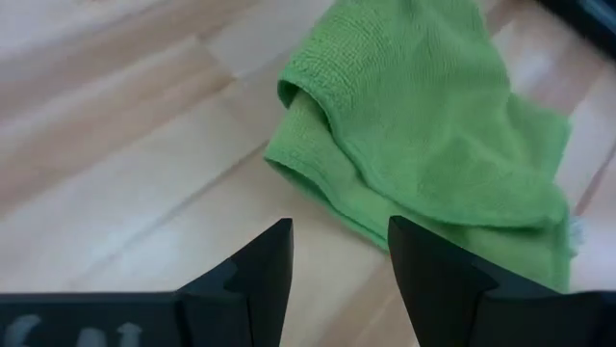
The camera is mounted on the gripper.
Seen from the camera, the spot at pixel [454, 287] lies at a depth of 6.5 cm.
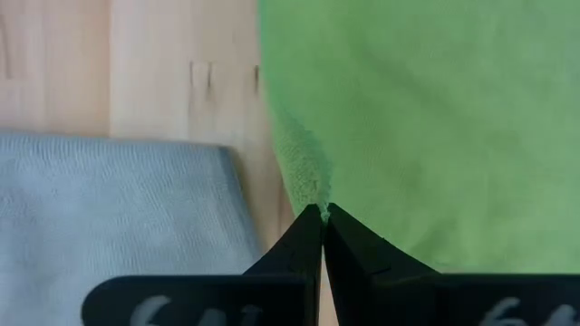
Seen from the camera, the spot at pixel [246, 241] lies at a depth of 16.0 cm.
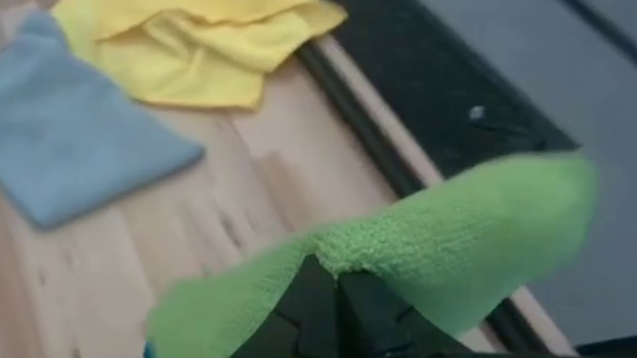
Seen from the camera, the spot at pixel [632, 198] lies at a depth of 137.6 cm.
